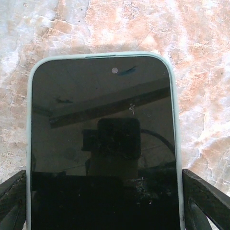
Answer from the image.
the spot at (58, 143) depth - 8.9 centimeters
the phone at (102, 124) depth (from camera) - 9.1 centimeters
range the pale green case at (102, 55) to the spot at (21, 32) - 5.1 centimeters
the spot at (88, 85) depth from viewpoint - 9.3 centimeters
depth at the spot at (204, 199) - 7.3 centimeters
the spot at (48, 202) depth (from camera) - 8.5 centimeters
